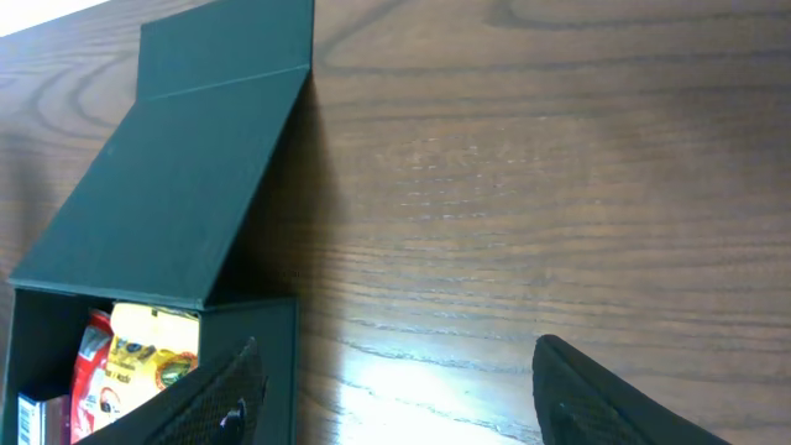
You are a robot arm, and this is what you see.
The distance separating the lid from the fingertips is twenty-three centimetres.
